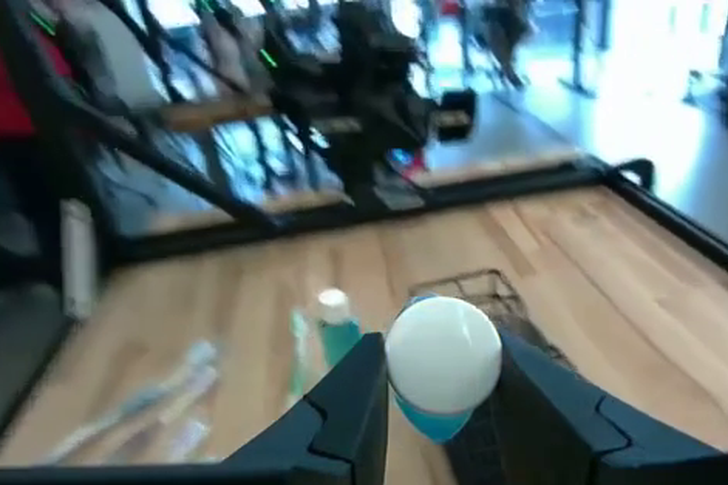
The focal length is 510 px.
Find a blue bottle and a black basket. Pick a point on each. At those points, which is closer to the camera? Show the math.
Blue bottle: pixel (337, 323), depth ≈ 42.1 cm
Black basket: pixel (483, 286), depth ≈ 56.2 cm
Comparison: 42.1 < 56.2
Closer: blue bottle
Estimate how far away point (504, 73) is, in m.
3.812
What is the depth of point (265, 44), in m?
0.477
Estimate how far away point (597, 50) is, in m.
4.189
